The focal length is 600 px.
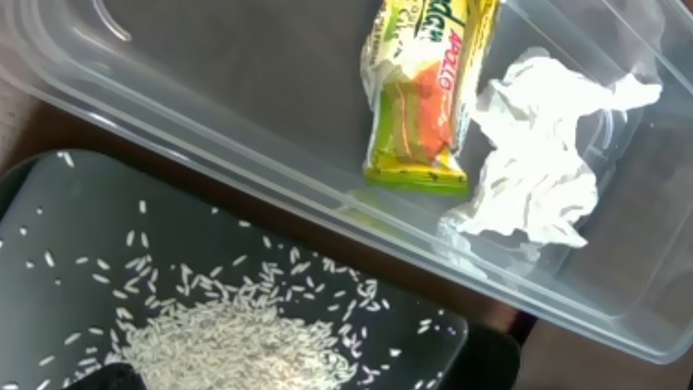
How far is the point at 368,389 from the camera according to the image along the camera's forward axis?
13.52 inches

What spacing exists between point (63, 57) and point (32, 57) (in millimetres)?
10

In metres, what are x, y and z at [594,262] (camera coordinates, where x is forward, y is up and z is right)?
(0.335, -0.039, 0.145)

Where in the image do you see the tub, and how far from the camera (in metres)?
(98, 52), 0.240 metres

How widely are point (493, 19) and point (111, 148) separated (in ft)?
0.55

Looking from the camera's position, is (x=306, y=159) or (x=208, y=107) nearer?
(x=208, y=107)

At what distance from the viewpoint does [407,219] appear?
30.8 cm

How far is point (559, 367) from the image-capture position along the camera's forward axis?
407 millimetres

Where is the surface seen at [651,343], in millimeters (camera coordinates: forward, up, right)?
(276, -72, 148)

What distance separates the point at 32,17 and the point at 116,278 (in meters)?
0.11

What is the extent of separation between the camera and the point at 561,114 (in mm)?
288

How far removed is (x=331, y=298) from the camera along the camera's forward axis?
315mm

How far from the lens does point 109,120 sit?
0.804 ft

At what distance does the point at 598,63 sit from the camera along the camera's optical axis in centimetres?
31.2

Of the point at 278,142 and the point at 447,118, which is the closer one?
the point at 447,118

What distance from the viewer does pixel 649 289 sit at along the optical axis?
299 millimetres

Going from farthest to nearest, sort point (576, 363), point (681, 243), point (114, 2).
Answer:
1. point (576, 363)
2. point (681, 243)
3. point (114, 2)

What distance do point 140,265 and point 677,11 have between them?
0.818 ft
